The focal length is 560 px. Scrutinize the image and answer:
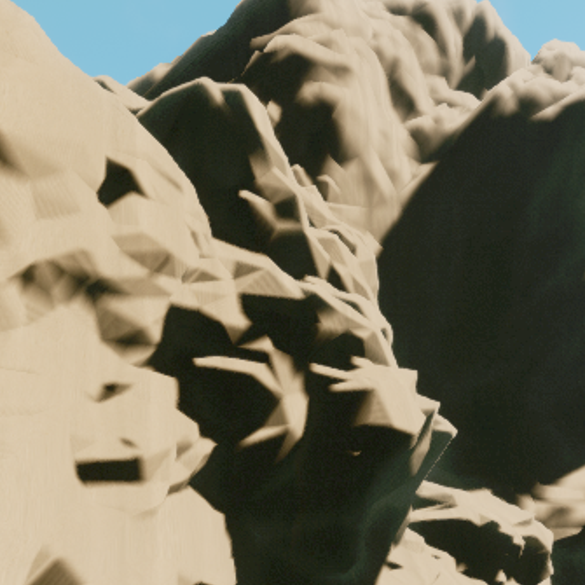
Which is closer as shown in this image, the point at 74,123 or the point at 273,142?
the point at 74,123

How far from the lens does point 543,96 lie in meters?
25.9

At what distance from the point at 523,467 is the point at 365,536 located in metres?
13.5

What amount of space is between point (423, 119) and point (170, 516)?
2174cm

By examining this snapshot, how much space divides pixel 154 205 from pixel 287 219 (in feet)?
16.8

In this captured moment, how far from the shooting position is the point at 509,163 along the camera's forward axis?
25567mm

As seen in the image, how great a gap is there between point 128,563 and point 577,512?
71.5ft

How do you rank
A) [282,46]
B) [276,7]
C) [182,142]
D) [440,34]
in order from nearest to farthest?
[182,142] < [282,46] < [276,7] < [440,34]

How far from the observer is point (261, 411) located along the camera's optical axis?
11.3 meters

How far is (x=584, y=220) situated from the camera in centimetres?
2805

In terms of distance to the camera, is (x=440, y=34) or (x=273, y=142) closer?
(x=273, y=142)

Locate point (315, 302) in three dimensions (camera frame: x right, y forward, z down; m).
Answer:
(0.55, 12.13, 0.22)

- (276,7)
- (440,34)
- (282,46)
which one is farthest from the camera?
(440,34)

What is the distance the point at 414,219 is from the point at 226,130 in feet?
40.2

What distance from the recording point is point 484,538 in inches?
717

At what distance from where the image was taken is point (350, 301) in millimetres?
13359

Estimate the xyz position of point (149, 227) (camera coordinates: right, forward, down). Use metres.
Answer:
(-2.53, 10.41, -1.17)

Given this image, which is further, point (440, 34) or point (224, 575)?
point (440, 34)

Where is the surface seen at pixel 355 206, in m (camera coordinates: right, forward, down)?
(2.51, 21.46, -3.31)

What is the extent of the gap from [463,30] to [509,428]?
72.0 feet

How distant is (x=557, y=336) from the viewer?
88.3 ft

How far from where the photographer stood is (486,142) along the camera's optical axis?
25.4 m

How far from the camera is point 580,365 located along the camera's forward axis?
27823mm
